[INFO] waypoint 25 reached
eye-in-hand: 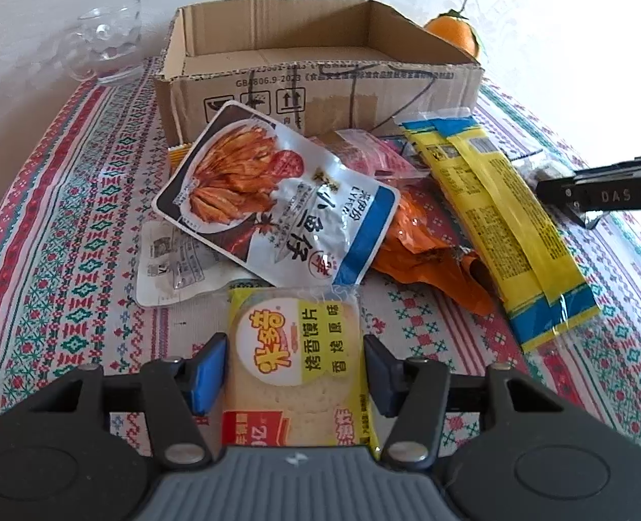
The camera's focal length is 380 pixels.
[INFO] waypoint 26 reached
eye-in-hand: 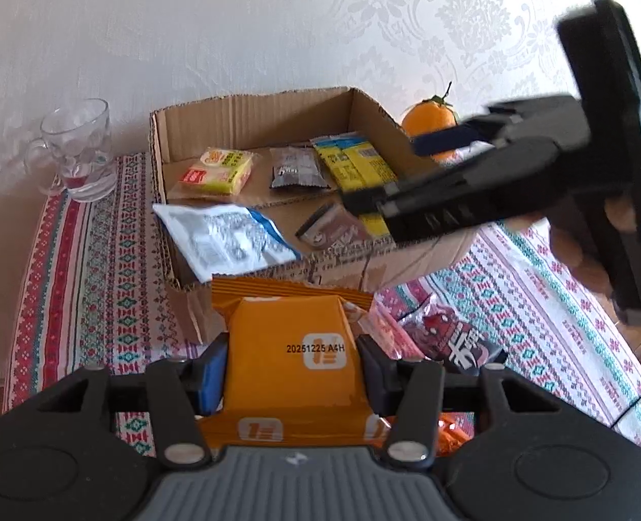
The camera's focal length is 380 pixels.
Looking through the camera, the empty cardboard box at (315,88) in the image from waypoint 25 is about 9.6 inches away.
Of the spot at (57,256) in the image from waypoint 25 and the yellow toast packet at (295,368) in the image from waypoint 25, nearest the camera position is the yellow toast packet at (295,368) in the image from waypoint 25.
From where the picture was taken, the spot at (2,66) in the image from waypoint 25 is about 13.7 inches away.
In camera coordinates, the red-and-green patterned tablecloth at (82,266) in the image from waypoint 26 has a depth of 12.0 inches.
